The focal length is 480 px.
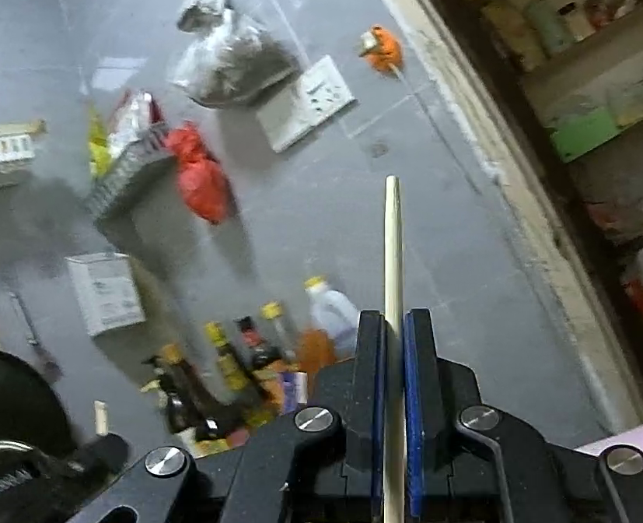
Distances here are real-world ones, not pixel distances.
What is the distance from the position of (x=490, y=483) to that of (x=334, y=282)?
73.9 cm

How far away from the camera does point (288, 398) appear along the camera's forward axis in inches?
31.02

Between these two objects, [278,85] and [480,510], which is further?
[278,85]

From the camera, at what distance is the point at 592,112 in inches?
58.05

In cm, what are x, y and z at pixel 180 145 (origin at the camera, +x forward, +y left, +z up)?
(84.2, 26.4, 20.7)

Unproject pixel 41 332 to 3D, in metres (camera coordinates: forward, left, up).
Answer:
(0.794, 0.535, -0.148)

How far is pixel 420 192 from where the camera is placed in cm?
69.3

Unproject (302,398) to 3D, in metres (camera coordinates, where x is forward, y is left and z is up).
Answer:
(0.733, 0.034, -0.216)

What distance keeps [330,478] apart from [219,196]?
795 mm

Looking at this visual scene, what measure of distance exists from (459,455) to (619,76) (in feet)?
6.507

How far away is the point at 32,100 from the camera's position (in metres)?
0.936

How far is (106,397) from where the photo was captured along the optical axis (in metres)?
0.845

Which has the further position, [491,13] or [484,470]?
[491,13]

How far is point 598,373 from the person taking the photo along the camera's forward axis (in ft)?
2.051

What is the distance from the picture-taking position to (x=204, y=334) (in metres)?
1.014

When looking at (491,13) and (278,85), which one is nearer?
(278,85)

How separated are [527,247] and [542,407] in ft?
0.868

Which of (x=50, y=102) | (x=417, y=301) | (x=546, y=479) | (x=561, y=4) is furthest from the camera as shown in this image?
(x=561, y=4)

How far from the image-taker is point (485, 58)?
4.387ft

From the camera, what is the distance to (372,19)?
657 millimetres

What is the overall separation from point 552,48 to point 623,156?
0.510 metres

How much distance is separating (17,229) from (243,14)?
60.8 centimetres

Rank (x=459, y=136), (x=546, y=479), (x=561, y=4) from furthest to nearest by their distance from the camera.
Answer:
(x=561, y=4)
(x=459, y=136)
(x=546, y=479)
